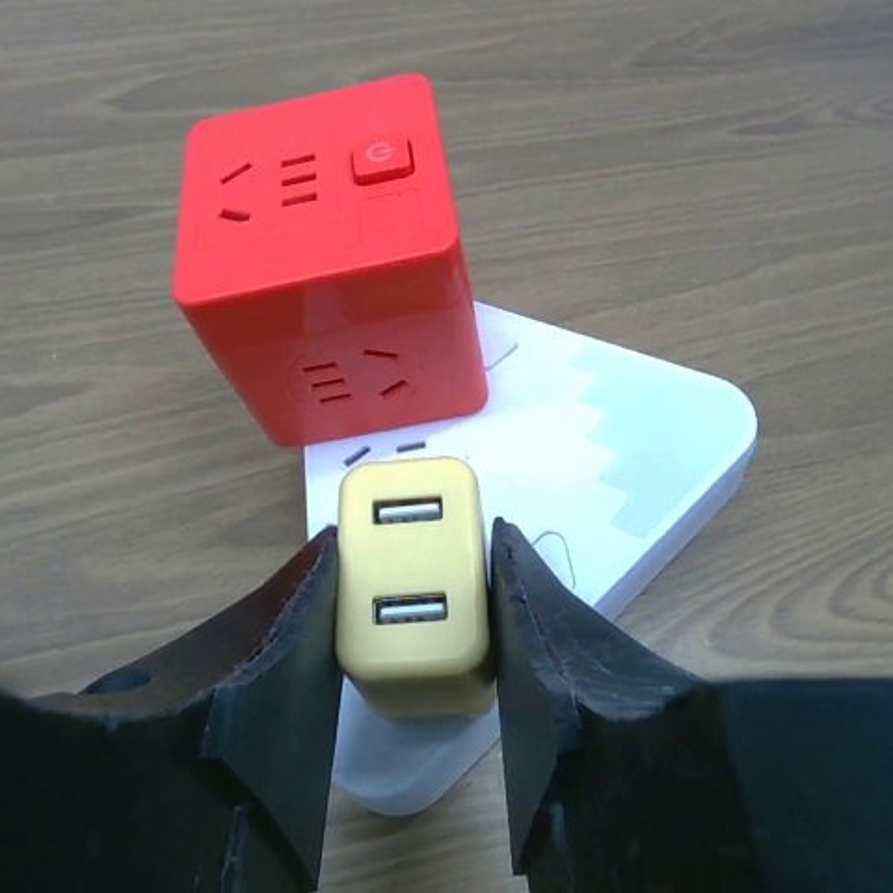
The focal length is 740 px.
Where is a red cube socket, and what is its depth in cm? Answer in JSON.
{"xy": [324, 289], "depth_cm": 13.3}
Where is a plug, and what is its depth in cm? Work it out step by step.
Pixel: (412, 605)
Edges: (409, 461), (417, 715)
Apparent size = √((417 − 409)² + (715 − 461)²) = 254 px
Actual size ≈ 4.6 cm
Depth = focal length × actual size / apparent size = 740 × 4.6 / 254 = 13.4 cm
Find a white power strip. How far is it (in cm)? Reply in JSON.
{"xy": [605, 447], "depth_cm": 16.9}
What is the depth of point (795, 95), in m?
0.31
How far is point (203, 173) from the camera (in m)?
0.14
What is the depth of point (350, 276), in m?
0.13
